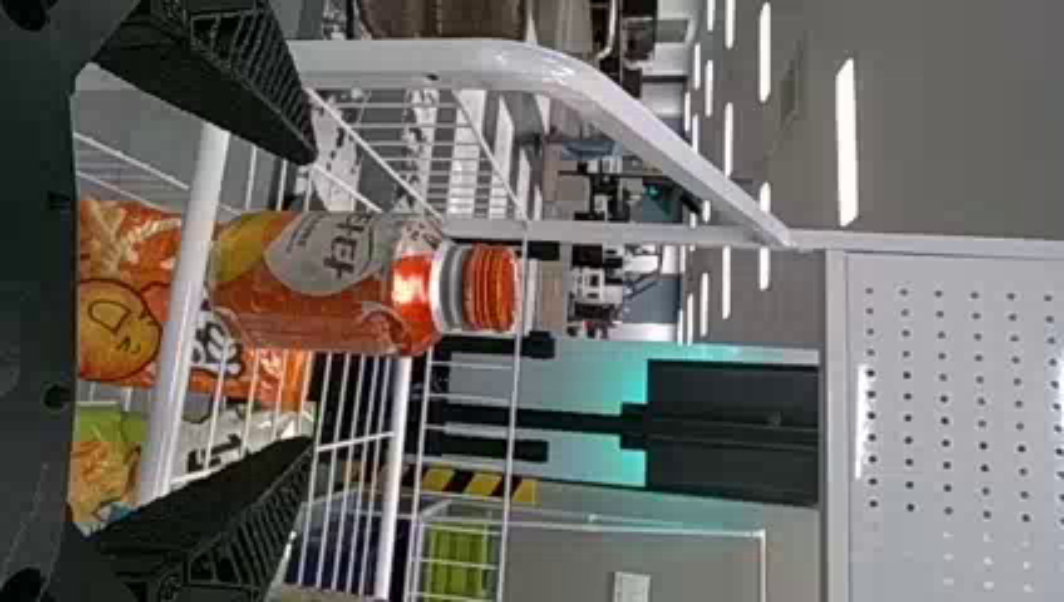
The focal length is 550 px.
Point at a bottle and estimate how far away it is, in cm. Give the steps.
Pixel: (357, 282)
Endpoints: (209, 281), (515, 286)
Apparent span = sqrt((515 - 209)**2 + (286 - 281)**2) = 306 px
Real span ~ 13.0 cm
Depth = focal length * real span / apparent span = 550 * 13.0 / 306 = 23.4 cm
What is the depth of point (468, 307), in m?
0.228
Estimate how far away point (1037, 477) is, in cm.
38.3
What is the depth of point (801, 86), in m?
5.024
